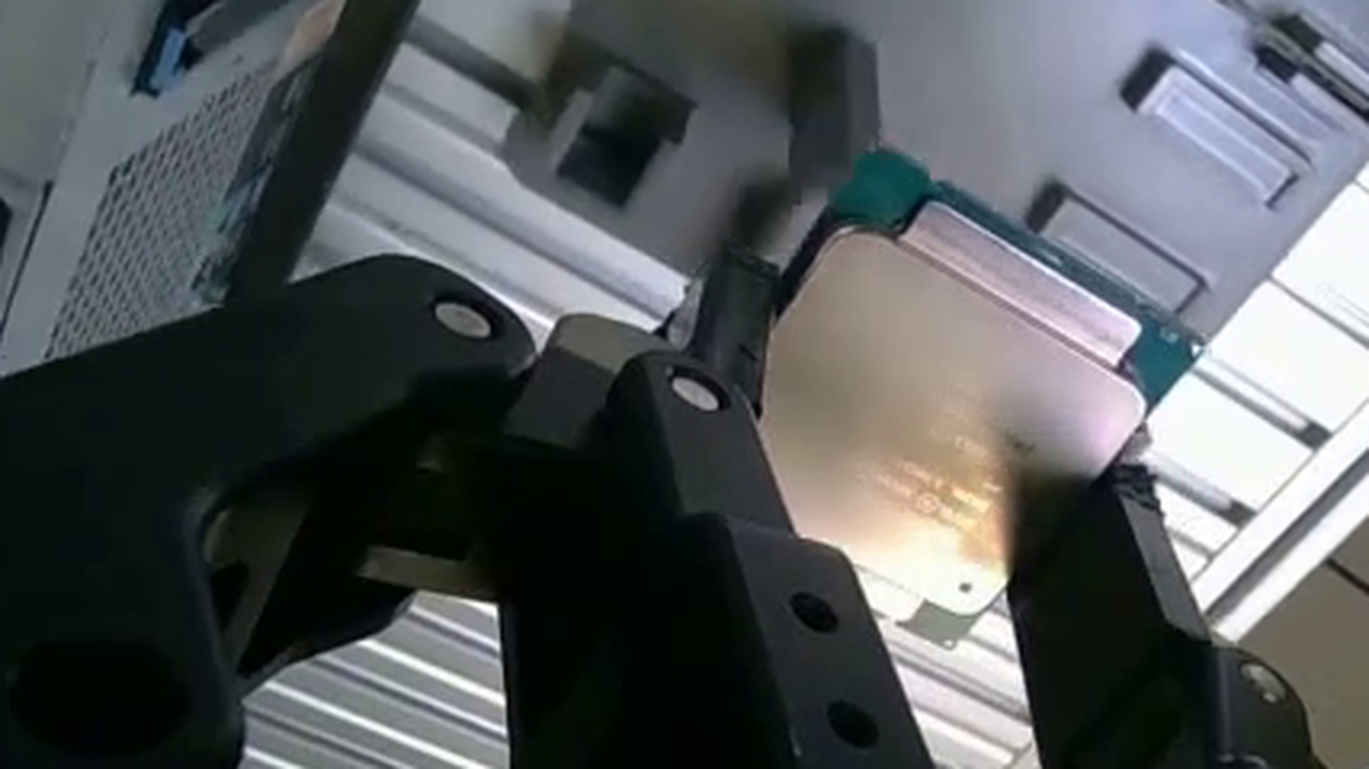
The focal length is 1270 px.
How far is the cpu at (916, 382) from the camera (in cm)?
14.1
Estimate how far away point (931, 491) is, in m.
0.144
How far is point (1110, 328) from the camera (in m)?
0.137
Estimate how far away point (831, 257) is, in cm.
13.0
